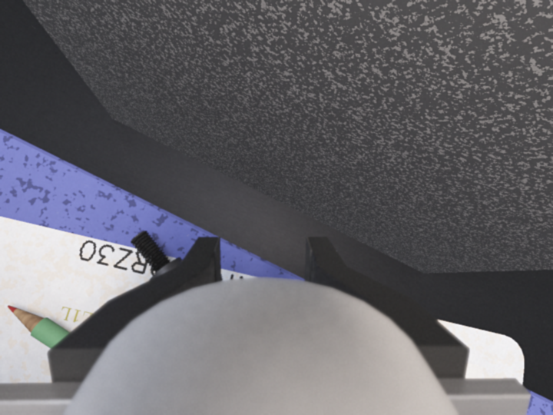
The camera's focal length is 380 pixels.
> Is the camera closer to the surface at [250, 270] than to the surface at [236, 38]? Return a boolean.
true
> Which of these two is further from the camera: the bolt at [153, 254], the surface at [355, 33]?
the surface at [355, 33]
> Where along the depth axis is the surface at [197, 169], counting from the camera?
46.1 inches
> Compute the norm of the vector from the surface at [355, 33] to the surface at [21, 41].
48.8 inches
> Does the surface at [21, 41] or the surface at [485, 36] sit farther from the camera?
the surface at [21, 41]
> Tell me how far it is between the bolt at [153, 254] and the surface at [508, 162].
17.4 inches
> How far is the surface at [508, 162] from where the picture was taken?
18.4 inches
